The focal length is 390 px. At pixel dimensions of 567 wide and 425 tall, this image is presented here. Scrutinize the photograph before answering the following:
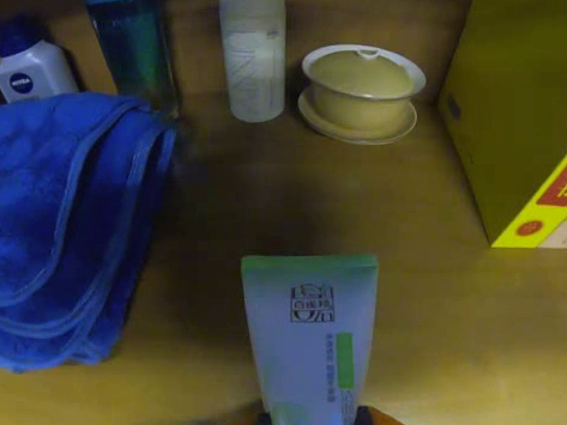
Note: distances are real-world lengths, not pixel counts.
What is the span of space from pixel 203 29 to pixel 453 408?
1.159 ft

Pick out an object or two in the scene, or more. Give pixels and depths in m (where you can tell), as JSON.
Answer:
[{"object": "soft plastic tube", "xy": [308, 358]}, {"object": "saucer", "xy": [359, 138], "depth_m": 0.291}, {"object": "folded blue towel", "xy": [40, 228], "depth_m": 0.163}, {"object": "small squat white bottle", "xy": [29, 67], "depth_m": 0.245}, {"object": "white pump bottle", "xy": [252, 34], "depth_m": 0.253}]

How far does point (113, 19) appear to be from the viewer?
0.221 meters

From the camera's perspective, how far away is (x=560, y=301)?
214 millimetres

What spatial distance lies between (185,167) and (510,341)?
0.256 m

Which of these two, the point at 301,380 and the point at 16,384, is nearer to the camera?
the point at 301,380

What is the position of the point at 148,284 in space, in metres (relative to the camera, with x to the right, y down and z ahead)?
(-0.081, 0.046, 0.219)

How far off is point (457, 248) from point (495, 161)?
2.93 inches

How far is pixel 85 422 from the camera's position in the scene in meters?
0.164

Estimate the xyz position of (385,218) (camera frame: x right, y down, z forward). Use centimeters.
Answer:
(6.7, 0.4, 25.2)

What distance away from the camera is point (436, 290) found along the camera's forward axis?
0.720 ft

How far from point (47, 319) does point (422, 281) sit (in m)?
0.205

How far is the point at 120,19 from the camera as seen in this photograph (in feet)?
0.732

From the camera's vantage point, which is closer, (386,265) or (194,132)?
(386,265)

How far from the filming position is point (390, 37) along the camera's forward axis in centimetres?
29.2

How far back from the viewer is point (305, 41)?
299 millimetres

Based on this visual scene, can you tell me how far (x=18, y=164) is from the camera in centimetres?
18.8
